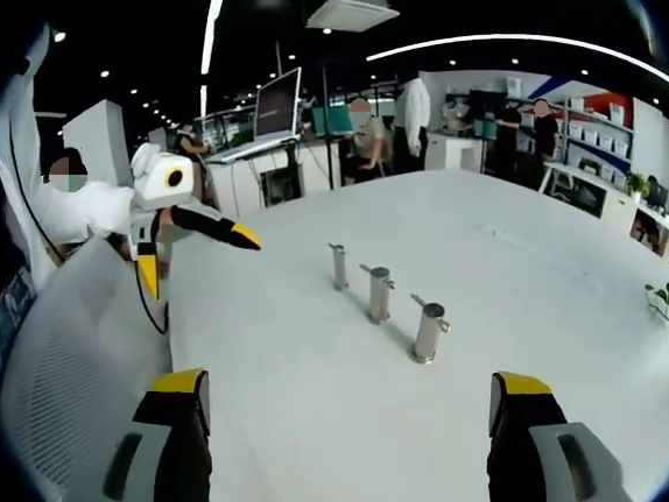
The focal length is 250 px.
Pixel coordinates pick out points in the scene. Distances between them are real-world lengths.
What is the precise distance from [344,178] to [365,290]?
2290 millimetres

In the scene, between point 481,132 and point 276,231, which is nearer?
point 276,231

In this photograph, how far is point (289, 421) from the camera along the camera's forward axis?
0.561 feet

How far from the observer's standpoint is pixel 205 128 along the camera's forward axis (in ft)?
14.095

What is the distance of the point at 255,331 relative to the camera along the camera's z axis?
0.882ft

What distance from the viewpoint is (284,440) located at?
154 mm

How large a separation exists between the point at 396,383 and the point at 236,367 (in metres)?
0.161

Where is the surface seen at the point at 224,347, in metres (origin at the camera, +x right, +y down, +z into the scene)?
(-0.126, 0.108, 0.247)

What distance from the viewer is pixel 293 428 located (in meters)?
0.165

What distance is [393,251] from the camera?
0.402 m

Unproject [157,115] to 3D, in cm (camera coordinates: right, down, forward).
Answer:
(-378.8, -299.8, 375.3)

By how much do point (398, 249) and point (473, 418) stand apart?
29.2 centimetres

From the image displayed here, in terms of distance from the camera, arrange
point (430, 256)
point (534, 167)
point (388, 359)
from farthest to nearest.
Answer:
point (534, 167), point (430, 256), point (388, 359)

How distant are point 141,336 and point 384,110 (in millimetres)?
6277

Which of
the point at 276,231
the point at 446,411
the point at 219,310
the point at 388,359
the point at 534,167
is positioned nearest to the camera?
the point at 446,411

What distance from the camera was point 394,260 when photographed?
0.377m

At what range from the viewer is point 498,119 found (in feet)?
9.262

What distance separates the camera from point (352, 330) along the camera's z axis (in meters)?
0.260

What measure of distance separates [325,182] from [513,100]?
15.327 feet

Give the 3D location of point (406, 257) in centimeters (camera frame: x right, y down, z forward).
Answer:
(11.3, 1.0, 38.0)

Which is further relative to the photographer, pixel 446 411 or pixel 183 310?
pixel 183 310

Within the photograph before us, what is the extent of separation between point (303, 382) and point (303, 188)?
7.019 feet
